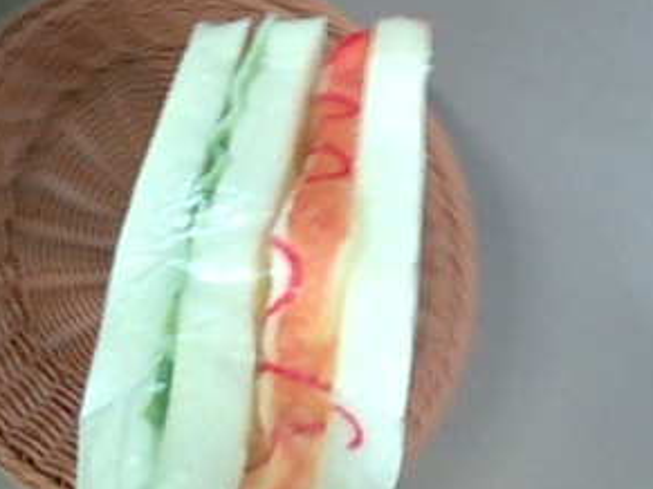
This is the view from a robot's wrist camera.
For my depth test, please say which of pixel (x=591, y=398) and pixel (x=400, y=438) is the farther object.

pixel (x=591, y=398)

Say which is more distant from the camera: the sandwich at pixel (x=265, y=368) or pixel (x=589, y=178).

pixel (x=589, y=178)

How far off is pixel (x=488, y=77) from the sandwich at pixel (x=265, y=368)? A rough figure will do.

33 centimeters

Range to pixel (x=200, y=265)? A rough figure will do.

15 centimeters

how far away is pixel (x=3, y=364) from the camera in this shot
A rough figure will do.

48 centimeters

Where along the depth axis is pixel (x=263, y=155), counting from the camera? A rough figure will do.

17 centimeters

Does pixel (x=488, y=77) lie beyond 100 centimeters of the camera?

no

